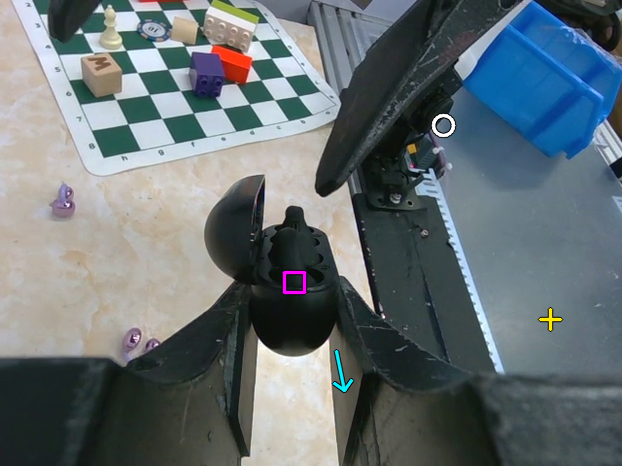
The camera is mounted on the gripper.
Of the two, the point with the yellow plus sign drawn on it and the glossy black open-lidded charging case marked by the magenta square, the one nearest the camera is the glossy black open-lidded charging case marked by the magenta square.
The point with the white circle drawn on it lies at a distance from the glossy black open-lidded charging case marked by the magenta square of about 23.2 inches.
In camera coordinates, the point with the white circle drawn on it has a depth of 24.9 inches.
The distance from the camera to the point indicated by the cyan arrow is 4.6 inches.
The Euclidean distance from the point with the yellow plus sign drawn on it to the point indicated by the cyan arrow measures 18.4 inches.
